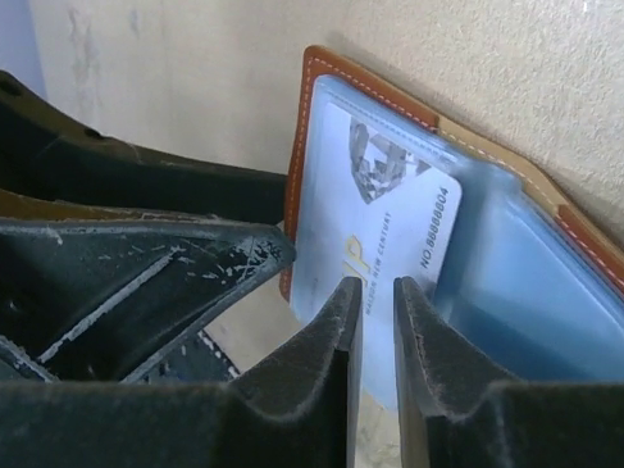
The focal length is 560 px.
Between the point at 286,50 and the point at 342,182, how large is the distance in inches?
2.51

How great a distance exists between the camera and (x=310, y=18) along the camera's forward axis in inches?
7.32

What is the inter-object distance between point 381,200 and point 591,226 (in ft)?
0.197

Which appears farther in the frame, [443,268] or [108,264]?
[108,264]

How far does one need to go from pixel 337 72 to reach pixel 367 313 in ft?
0.245

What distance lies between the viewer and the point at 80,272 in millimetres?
172

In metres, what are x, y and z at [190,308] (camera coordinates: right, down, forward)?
(-0.037, 0.023, 0.178)

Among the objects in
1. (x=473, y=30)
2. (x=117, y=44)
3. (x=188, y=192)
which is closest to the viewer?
(x=473, y=30)

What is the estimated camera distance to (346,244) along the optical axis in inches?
6.88

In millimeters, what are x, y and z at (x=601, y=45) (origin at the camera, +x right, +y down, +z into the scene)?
(57, -38, 104)

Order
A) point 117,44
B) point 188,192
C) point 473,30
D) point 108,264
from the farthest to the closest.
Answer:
point 117,44 → point 188,192 → point 108,264 → point 473,30

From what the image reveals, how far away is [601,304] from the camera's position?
0.107m

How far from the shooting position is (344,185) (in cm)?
16.9

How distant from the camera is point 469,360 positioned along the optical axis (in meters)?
0.085

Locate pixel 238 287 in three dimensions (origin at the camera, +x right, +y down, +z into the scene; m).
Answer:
(-0.022, 0.017, 0.175)

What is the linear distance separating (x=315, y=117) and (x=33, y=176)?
0.342 ft

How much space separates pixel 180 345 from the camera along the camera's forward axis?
0.178 metres

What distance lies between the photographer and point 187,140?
1.017 ft

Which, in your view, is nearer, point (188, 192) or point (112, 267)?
point (112, 267)

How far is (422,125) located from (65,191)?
133 mm

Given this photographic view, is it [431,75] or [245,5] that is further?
[245,5]

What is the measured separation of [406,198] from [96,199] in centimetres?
11.9

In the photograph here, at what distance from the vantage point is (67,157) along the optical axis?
204 mm
